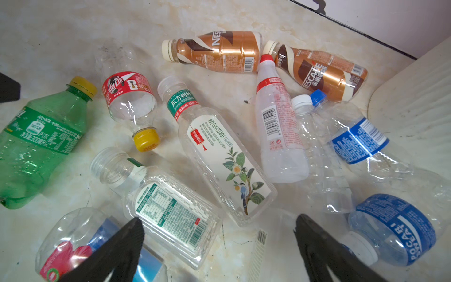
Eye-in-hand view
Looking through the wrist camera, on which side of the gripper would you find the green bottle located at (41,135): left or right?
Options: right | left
left
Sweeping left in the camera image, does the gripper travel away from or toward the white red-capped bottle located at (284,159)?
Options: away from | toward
away from
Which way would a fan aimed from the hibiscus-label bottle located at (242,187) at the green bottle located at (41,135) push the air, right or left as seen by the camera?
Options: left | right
left
